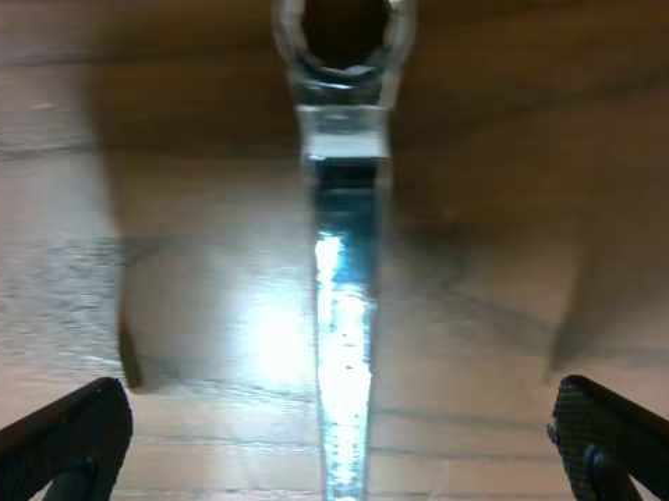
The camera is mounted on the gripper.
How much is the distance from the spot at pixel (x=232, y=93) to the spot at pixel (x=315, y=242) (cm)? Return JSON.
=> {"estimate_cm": 3.0}
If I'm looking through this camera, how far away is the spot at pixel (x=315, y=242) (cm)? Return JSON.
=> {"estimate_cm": 8.6}
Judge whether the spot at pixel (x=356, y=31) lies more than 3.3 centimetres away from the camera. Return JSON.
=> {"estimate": true}
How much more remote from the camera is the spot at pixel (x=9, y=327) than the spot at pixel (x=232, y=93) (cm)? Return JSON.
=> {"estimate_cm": 2.0}
